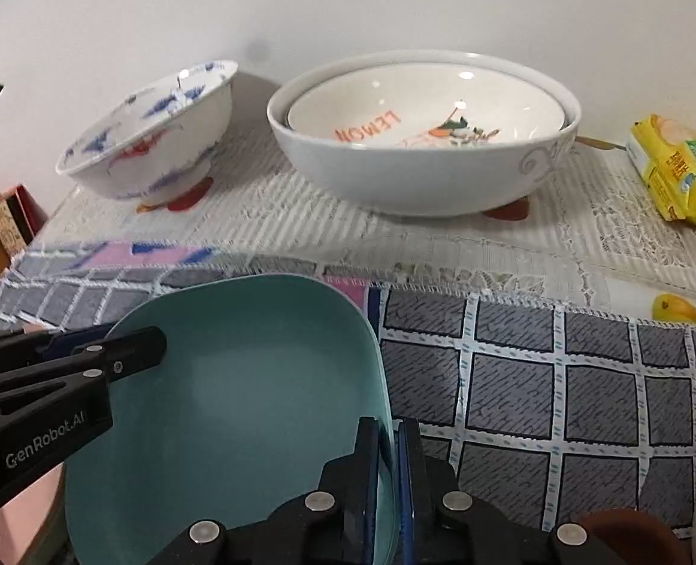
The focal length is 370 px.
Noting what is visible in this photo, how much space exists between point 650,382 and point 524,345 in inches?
2.66

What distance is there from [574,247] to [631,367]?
0.088 meters

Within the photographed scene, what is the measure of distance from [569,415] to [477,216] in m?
0.131

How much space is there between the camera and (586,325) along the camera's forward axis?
14.6cm

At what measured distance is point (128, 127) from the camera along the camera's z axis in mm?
320

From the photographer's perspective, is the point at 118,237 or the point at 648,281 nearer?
the point at 648,281

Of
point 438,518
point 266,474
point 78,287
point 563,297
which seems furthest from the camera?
point 78,287

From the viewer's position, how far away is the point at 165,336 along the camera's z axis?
160mm

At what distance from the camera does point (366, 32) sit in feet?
0.911

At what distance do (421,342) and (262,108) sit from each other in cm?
31.4

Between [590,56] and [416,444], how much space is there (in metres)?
0.345

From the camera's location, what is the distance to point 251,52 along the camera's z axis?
0.310 m

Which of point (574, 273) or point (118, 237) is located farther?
point (118, 237)

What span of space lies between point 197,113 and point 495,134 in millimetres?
220

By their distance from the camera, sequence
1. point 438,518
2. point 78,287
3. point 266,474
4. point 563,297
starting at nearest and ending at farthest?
point 438,518, point 266,474, point 563,297, point 78,287

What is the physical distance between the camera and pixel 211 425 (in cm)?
14.2

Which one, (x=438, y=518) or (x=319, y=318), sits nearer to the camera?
(x=438, y=518)

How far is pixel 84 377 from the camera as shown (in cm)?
9.4

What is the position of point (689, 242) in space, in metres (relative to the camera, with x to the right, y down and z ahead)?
(0.244, -0.041, 0.182)

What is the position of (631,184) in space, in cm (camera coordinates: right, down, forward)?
(22.5, -9.1, 22.9)

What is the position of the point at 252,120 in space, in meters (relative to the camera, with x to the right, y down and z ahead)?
(-0.106, -0.178, 0.365)

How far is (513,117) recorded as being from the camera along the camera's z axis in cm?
23.9

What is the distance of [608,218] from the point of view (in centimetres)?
20.4
